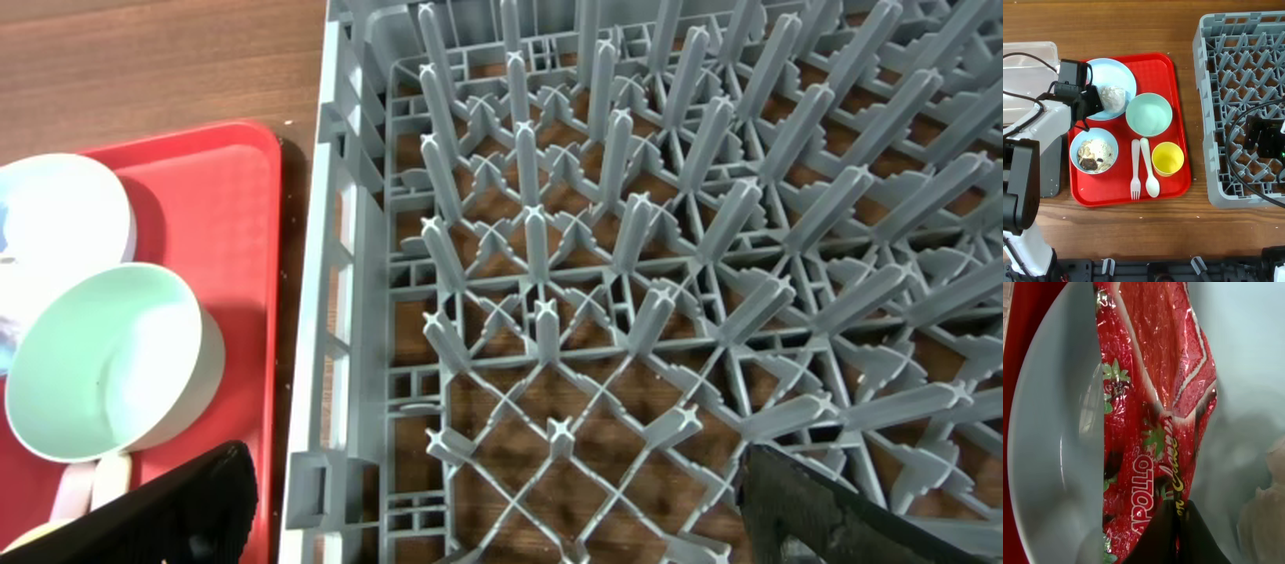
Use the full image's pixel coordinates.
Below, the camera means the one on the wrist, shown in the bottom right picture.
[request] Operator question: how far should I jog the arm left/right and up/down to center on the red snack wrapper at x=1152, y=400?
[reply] 9 millimetres left, 40 millimetres up
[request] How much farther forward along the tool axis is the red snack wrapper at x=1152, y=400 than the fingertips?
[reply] 13 millimetres
